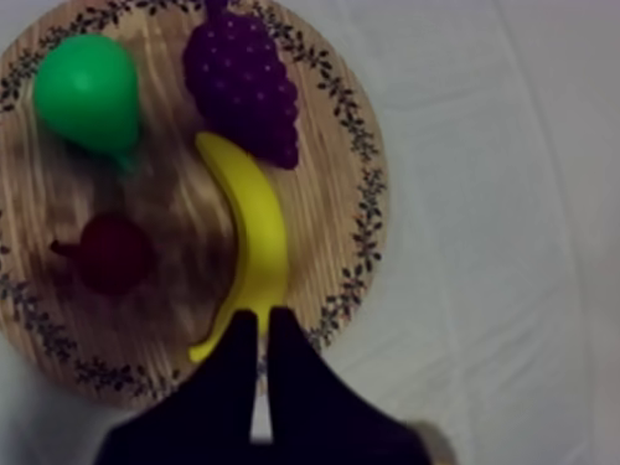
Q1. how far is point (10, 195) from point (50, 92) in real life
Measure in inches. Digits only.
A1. 3

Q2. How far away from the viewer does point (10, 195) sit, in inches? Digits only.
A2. 10

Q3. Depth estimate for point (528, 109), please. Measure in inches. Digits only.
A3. 17

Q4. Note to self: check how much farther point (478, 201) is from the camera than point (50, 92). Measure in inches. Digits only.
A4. 7

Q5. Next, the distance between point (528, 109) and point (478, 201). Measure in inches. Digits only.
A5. 5

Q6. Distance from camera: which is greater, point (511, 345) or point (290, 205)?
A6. point (511, 345)

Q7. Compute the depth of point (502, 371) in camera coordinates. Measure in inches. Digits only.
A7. 17

